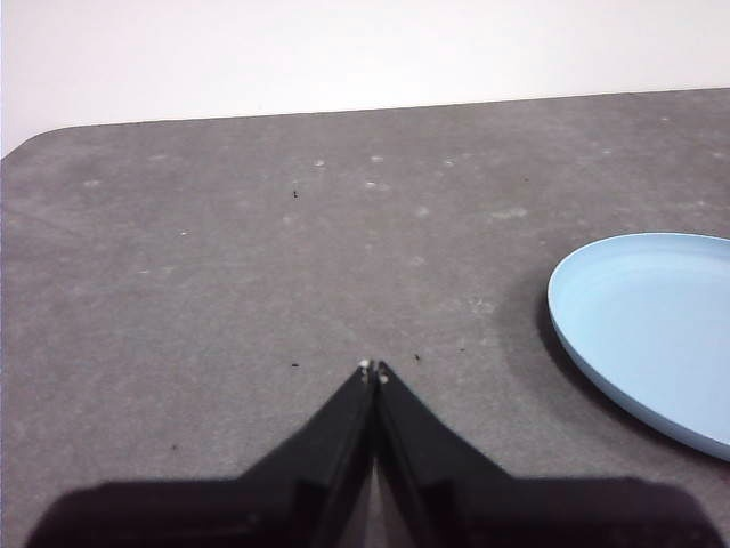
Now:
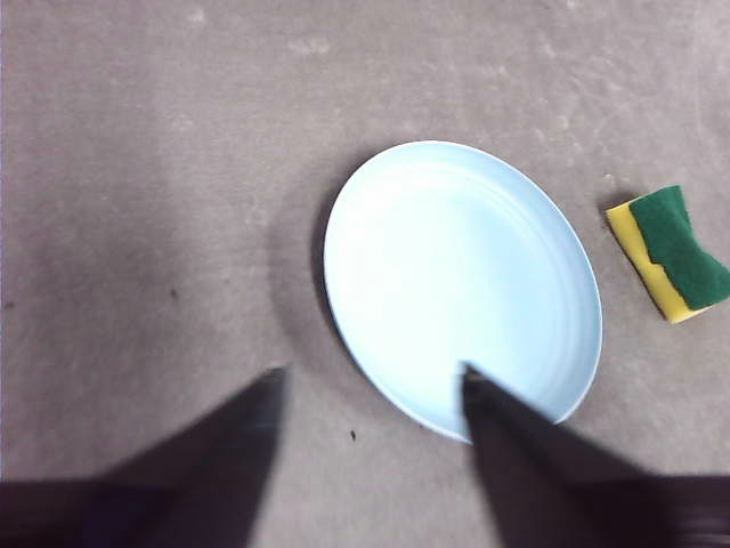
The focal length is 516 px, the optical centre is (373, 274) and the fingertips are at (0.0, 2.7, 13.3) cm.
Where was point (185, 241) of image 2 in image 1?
[424, 325]
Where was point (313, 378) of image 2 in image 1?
[565, 425]
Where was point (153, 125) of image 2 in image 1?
[396, 264]
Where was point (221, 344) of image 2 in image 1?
[464, 393]
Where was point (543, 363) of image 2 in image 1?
out of view
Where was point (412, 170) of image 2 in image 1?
[626, 263]
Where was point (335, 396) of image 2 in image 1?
[597, 443]
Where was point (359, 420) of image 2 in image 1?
[634, 465]
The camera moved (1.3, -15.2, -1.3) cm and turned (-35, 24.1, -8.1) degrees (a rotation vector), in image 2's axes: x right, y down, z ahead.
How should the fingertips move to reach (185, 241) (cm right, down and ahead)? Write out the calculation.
Match in image 1: (424, 325)
Lens distortion: small
Corrected for the turn = (424, 325) rotated by (35, -24.1, 8.1) degrees = (202, -37)
Parallax in y = -37 - 241 = -278 px
Pixels from centre = -37 - 274 = -311 px
Depth = (focal length * move down - pixels from centre * move ahead) / parallax = (516 * (-15.2) - (-311) * (-1.3)) / (-278) = (-7843.2 - 404.3) / (-278) = -8247.5 / (-278) = 29.7 cm
Right of the camera = (x - centre x) * depth / focal length = (185 - 373) * 29.7 / 516 = -10.8 cm
Down from the camera = (y - centre y) * depth / focal length = (241 - 274) * 29.7 / 516 = -1.9 cm
Offset = (right, down, depth) - fingertips = (-10.8, -1.9, 29.7) - (0.0, 2.7, 13.3) = (-10.8, -4.6, 16.4) cm
Would closing now pinch that exact spot? no
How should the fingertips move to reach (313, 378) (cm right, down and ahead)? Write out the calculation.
Match in image 1: (565, 425)
Lens distortion: small
Corrected for the turn = (565, 425) rotated by (35, -24.1, 8.1) degrees = (335, 105)
Parallax in y = 105 - 378 = -273 px
Pixels from centre = 105 - 274 = -169 px
Depth = (focal length * move down - pixels from centre * move ahead) / parallax = (516 * (-15.2) - (-169) * (-1.3)) / (-273) = (-7843.2 - 219.7) / (-273) = -8062.9 / (-273) = 29.5 cm
Right of the camera = (x - centre x) * depth / focal length = (313 - 373) * 29.5 / 516 = -3.4 cm
Down from the camera = (y - centre y) * depth / focal length = (378 - 274) * 29.5 / 516 = 5.9 cm
Offset = (right, down, depth) - fingertips = (-3.4, 5.9, 29.5) - (0.0, 2.7, 13.3) = (-3.4, 3.2, 16.2) cm
Would closing now pinch that exact spot? no
